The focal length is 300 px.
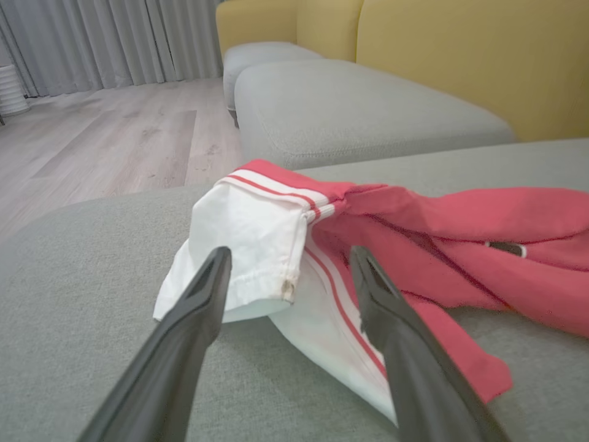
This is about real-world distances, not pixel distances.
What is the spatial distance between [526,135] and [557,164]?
375 mm

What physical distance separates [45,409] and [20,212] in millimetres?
1297

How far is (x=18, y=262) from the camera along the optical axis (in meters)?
0.284

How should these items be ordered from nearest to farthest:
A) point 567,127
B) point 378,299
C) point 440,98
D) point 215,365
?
point 378,299 < point 215,365 < point 567,127 < point 440,98

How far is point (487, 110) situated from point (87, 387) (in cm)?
93.5

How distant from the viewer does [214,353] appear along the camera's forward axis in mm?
181

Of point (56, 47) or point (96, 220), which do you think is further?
point (56, 47)

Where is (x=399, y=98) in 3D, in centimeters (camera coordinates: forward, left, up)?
(72.4, -25.1, 29.2)

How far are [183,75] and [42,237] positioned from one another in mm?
3412

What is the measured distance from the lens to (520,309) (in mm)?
181

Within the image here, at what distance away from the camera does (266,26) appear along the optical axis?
8.064 feet

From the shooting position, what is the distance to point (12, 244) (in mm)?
319

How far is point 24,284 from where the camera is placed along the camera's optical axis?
252 millimetres

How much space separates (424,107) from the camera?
2.225 feet

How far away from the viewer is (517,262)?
187mm

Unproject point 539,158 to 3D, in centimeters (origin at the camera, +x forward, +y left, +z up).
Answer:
(38.9, -32.1, 8.2)

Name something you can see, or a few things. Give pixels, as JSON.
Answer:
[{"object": "white band", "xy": [247, 245]}]

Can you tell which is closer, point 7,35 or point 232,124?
point 232,124
